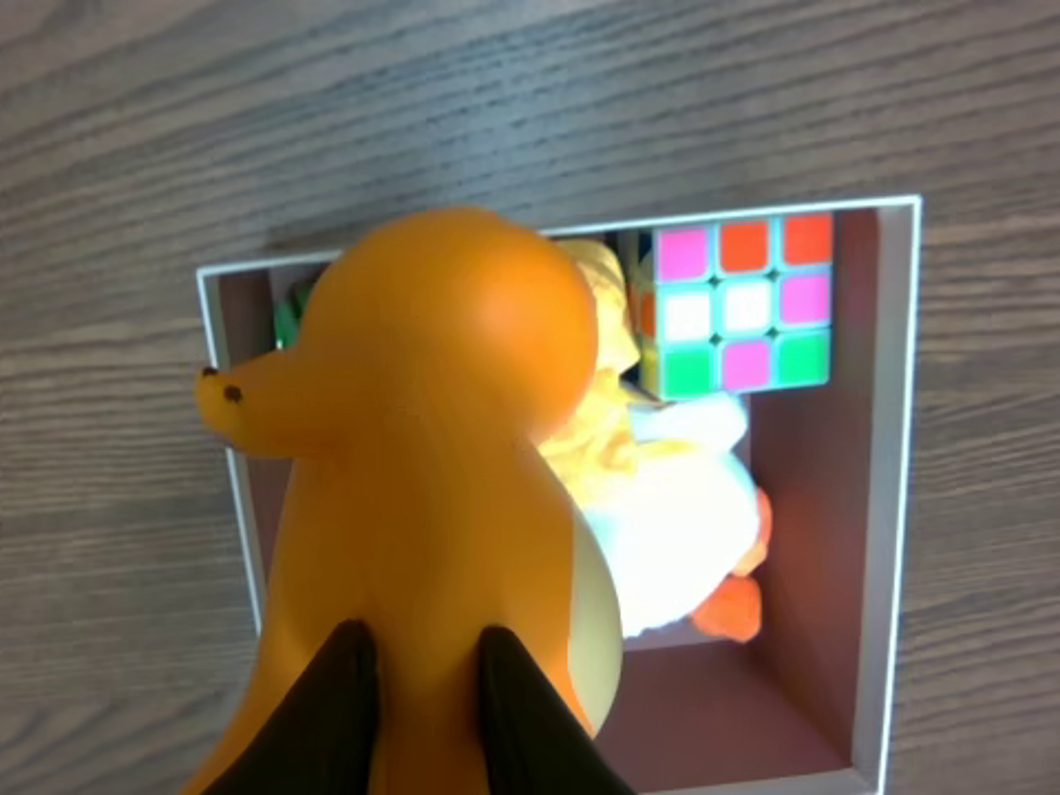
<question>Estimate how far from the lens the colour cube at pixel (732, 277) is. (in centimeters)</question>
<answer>22.2 cm</answer>
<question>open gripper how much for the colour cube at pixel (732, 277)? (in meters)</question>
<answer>0.059 m</answer>
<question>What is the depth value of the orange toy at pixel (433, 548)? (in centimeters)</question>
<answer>8.7 cm</answer>
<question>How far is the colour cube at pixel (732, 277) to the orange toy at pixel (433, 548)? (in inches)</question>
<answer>6.8 in</answer>
